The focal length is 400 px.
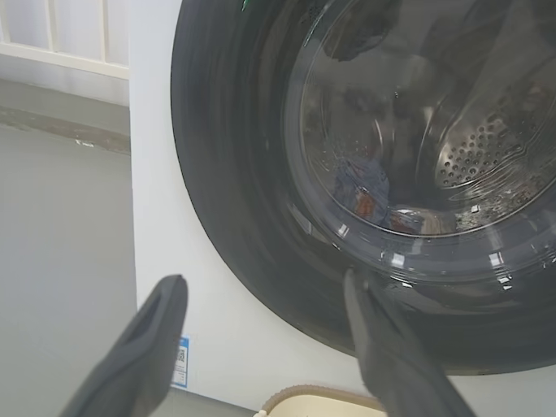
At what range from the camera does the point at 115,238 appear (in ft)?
3.014

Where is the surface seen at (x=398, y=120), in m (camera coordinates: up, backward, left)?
(0.078, -0.358, -0.108)

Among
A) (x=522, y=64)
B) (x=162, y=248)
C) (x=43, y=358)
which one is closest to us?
(x=522, y=64)

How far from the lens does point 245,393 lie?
1.802 feet

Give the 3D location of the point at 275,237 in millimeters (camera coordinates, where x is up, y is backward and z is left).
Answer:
(-30, -394, 2)

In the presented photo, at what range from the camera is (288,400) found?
470mm

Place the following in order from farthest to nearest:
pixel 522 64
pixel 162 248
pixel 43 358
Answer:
pixel 43 358 > pixel 162 248 > pixel 522 64

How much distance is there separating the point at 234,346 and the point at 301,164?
10.54 inches

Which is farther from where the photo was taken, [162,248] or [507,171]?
[162,248]

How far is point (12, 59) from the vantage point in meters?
1.377

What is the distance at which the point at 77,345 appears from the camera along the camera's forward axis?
644 millimetres

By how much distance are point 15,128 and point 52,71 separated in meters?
0.240

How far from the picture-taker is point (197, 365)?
545mm

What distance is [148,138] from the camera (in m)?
0.410

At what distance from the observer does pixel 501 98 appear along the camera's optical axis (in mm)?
328

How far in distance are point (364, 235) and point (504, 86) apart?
0.590 feet

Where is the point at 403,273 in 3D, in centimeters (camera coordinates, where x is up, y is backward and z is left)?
(-7.0, -41.4, -13.4)

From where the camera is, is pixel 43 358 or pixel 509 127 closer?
pixel 509 127

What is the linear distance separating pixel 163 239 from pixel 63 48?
1116 millimetres

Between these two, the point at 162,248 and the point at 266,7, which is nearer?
the point at 266,7

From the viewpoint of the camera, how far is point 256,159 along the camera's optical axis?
374mm

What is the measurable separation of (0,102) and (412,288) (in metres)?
1.432

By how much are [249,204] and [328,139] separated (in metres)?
0.098
